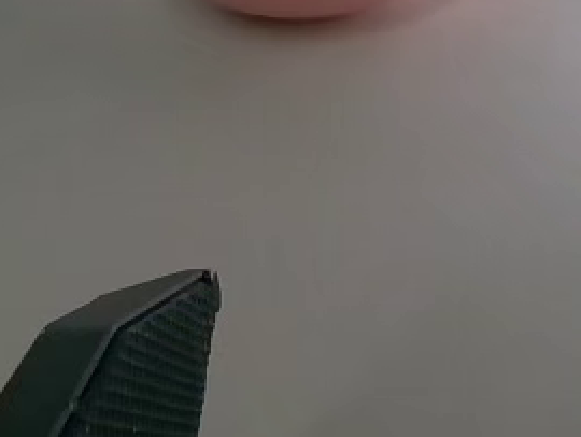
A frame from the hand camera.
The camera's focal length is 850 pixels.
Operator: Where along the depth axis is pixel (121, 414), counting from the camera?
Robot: 77 millimetres
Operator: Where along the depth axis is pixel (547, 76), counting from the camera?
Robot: 261 millimetres
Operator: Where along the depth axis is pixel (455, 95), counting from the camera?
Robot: 255 millimetres
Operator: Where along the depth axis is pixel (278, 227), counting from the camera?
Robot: 209 millimetres
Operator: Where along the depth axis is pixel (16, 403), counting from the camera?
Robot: 72 millimetres
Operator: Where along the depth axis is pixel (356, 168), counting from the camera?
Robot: 227 millimetres
